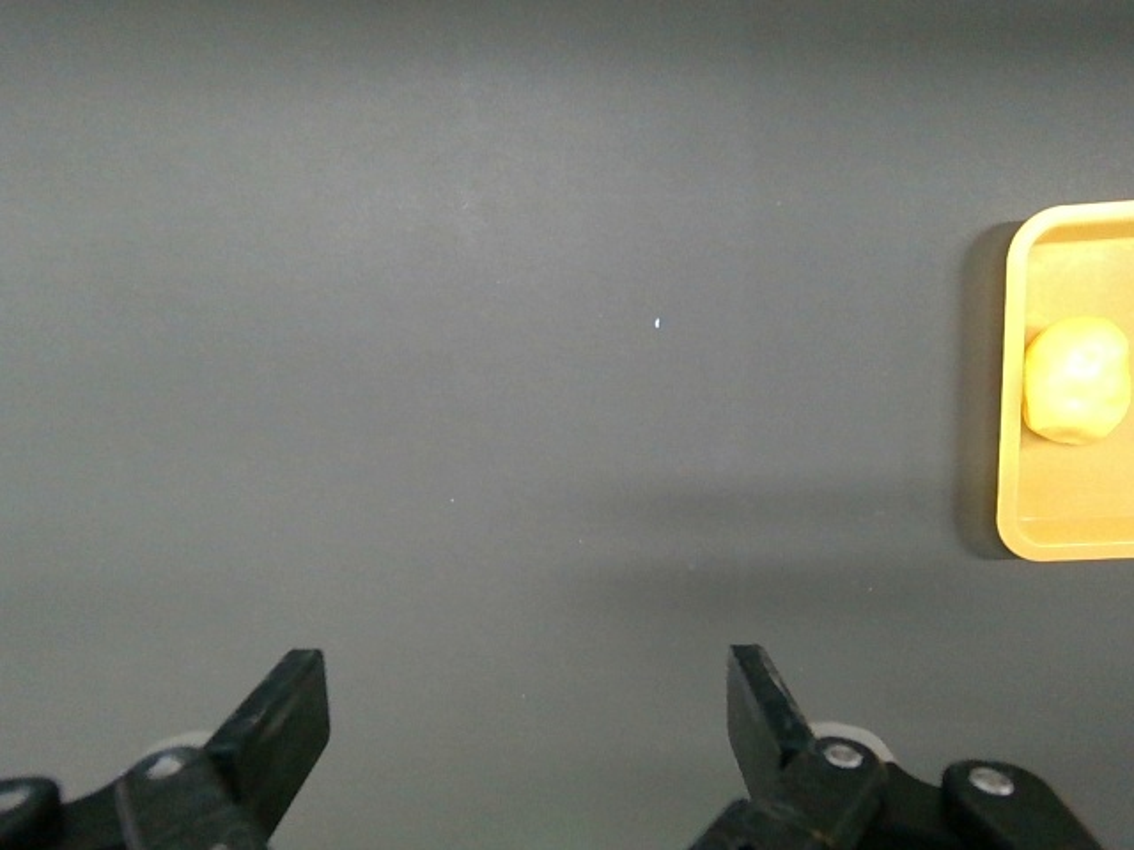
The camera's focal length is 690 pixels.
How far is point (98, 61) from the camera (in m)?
0.52
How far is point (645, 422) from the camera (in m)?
0.55
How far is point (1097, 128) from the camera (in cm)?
49.6
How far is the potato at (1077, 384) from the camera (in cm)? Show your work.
Physical size: about 8.9 cm
Endpoints: (1077, 317), (1077, 443)
Size in pixels = 443 - 317 = 126 px
Depth = focal length * physical size / size in pixels = 690 * 8.9 / 126 = 48.7 cm
